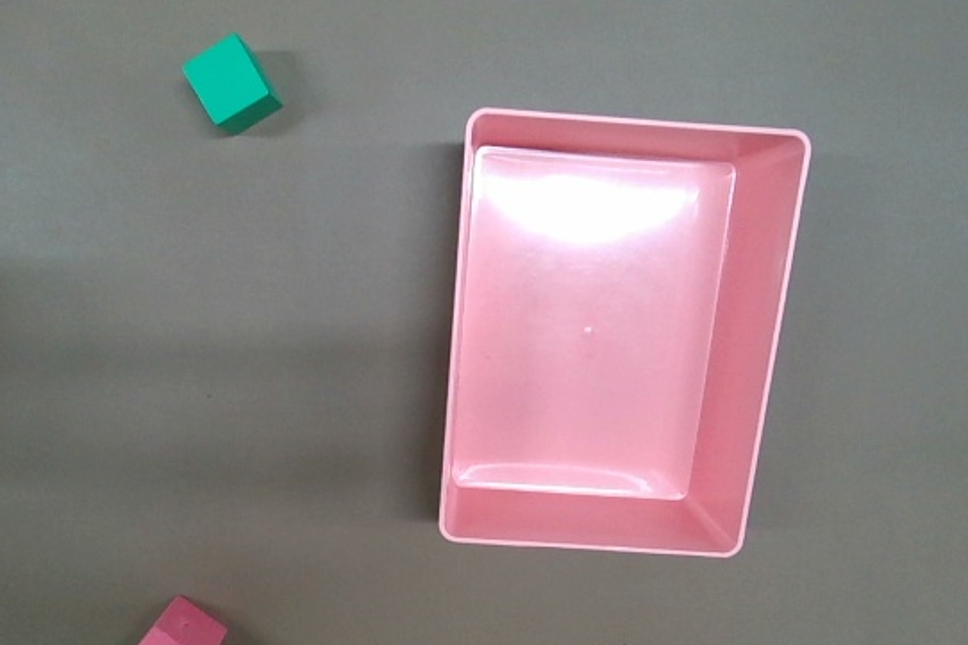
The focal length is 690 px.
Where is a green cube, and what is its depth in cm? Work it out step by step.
Pixel: (234, 92)
Opposite edges: (201, 104), (261, 68)
Apparent size = √((261 - 201)² + (104 - 68)²) = 70 px
Real size ≈ 5.2 cm
Distance from the camera = focal length × real size / apparent size = 690 × 5.2 / 70 = 51.3 cm
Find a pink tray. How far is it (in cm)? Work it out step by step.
Pixel: (627, 243)
Opposite edges: (455, 323), (775, 346)
Apparent size = √((775 - 455)² + (346 - 323)²) = 321 px
Real size ≈ 25.5 cm
Distance from the camera = focal length × real size / apparent size = 690 × 25.5 / 321 = 54.8 cm
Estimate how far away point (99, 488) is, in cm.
64.2
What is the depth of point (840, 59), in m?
0.550
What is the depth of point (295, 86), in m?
0.558
